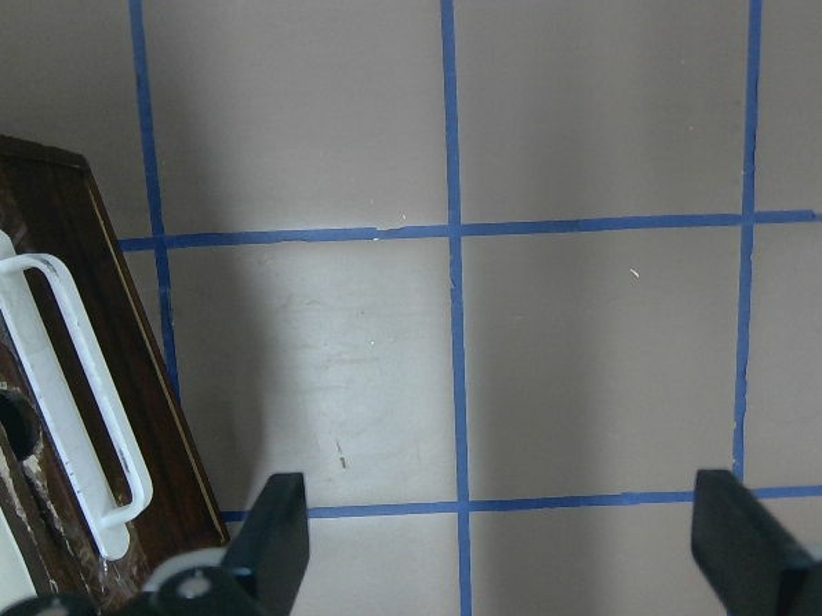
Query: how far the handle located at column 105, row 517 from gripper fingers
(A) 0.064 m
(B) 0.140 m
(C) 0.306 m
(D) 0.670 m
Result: C
